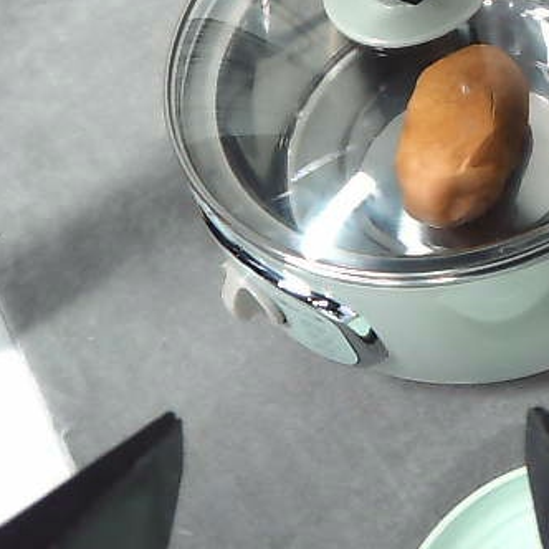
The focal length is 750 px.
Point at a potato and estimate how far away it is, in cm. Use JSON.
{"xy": [463, 134], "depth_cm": 33.2}
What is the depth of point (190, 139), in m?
0.34
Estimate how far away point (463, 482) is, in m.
0.37
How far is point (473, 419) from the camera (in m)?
0.38
